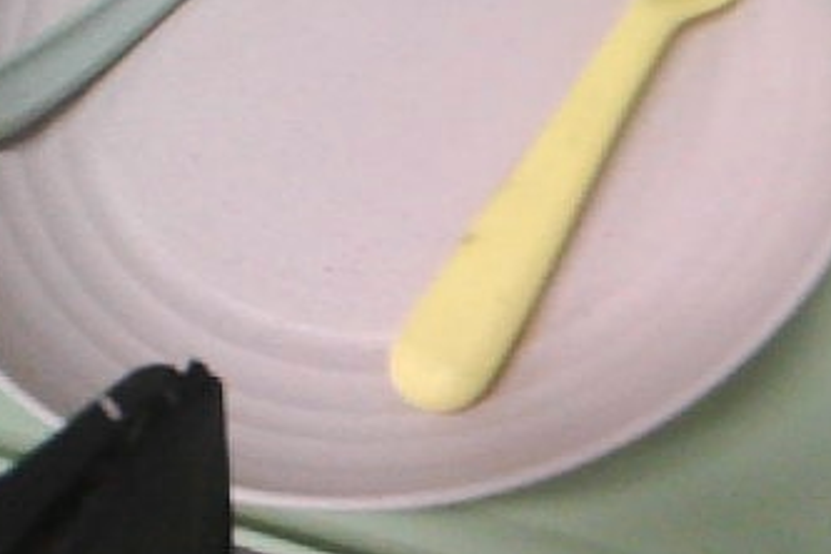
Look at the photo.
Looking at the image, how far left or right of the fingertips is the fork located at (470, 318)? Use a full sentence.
In the left-right direction, the fork located at (470, 318) is displaced from the claw by 2.1 cm to the left.
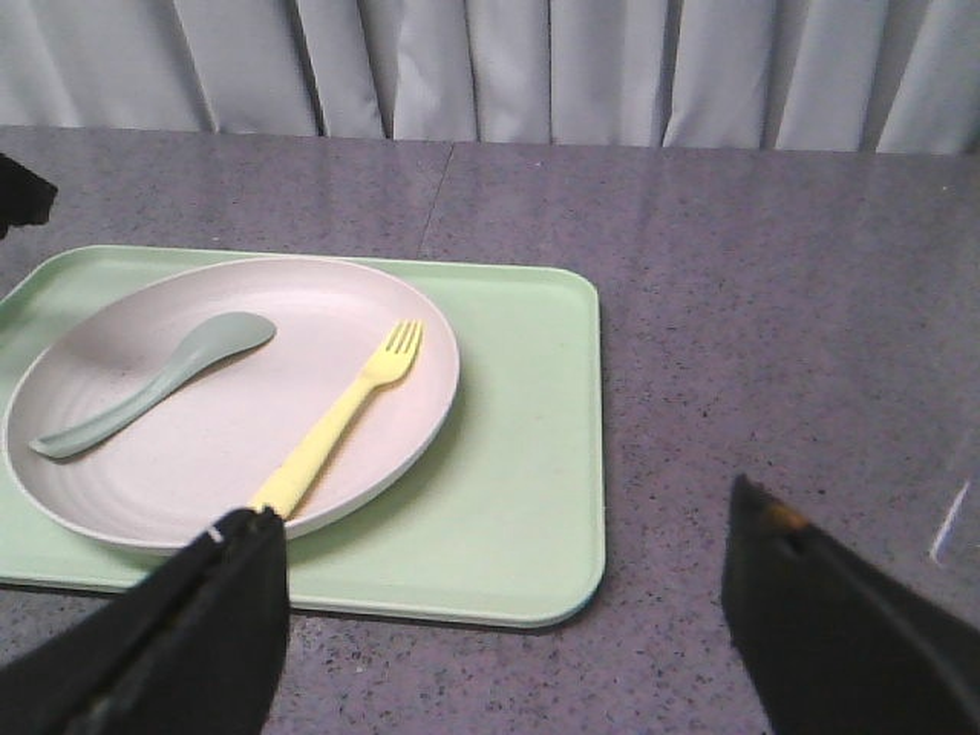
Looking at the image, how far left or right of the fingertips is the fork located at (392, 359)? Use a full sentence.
In the left-right direction, the fork located at (392, 359) is displaced from the claw by 5.9 cm to the left.
